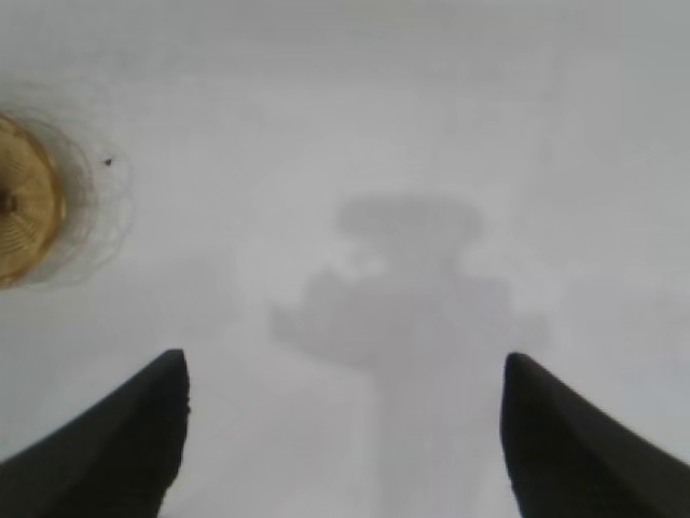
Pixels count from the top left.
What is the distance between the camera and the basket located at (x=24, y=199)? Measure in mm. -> 368 mm
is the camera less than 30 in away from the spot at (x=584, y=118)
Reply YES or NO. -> YES
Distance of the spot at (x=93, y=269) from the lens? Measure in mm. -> 389 mm
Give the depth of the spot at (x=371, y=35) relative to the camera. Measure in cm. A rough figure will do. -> 38 cm
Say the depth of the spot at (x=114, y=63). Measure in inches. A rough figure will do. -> 15 in
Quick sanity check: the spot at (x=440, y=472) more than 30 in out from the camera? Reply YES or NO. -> NO
